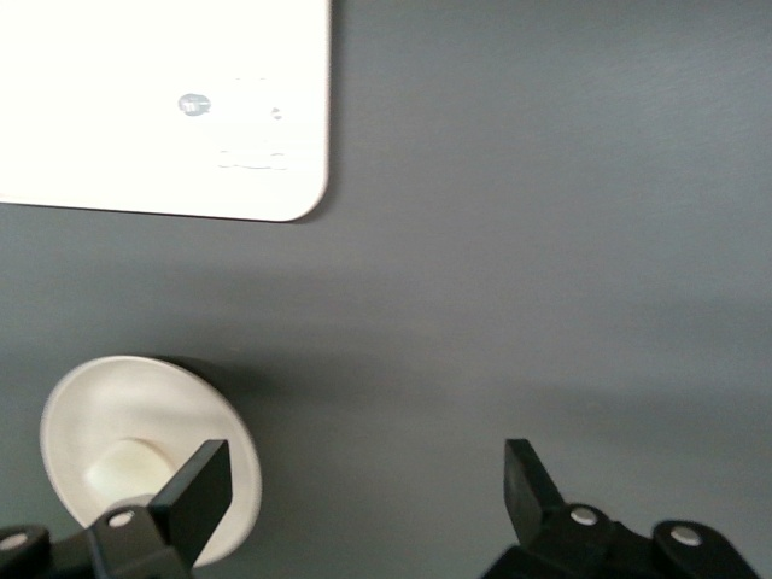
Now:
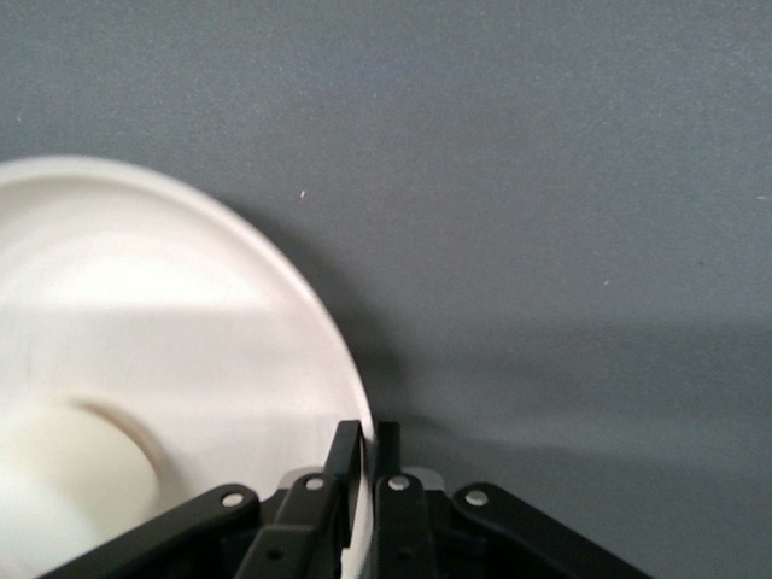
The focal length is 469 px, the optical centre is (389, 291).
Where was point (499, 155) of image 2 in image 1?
[309, 343]
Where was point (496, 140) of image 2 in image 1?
[307, 337]
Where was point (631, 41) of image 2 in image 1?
[358, 304]
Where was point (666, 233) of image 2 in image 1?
[377, 380]
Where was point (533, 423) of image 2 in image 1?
[329, 452]
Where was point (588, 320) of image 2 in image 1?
[348, 411]
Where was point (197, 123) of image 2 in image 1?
[184, 317]
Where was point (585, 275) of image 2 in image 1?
[346, 393]
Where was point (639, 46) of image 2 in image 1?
[362, 307]
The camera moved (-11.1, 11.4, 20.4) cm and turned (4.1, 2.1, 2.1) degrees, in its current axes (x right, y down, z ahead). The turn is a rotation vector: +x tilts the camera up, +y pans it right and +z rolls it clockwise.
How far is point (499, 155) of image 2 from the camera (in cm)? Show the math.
Same point in image 1: (309, 343)
Lens distortion: small
Without the rotation = (309, 343) rotated by (-4.1, -2.1, -2.1) degrees = (293, 381)
Shift in y = 381 - 155 = 226 px
Pixels from centre = 381 - 291 = 90 px
Depth = (focal length · move down - pixels from centre · move ahead) / shift = (469 · 11.4 - 90 · 20.4) / 226 = (5346.6 - 1836) / 226 = 3510.6 / 226 = 15.5 cm
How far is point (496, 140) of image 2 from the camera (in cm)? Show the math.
Same point in image 1: (307, 337)
Lens distortion: small
Without the rotation = (307, 337) rotated by (-4.1, -2.1, -2.1) degrees = (291, 375)
Shift in y = 375 - 140 = 235 px
Pixels from centre = 375 - 291 = 84 px
Depth = (focal length · move down - pixels from centre · move ahead) / shift = (469 · 11.4 - 84 · 20.4) / 235 = (5346.6 - 1713.6) / 235 = 3633 / 235 = 15.5 cm
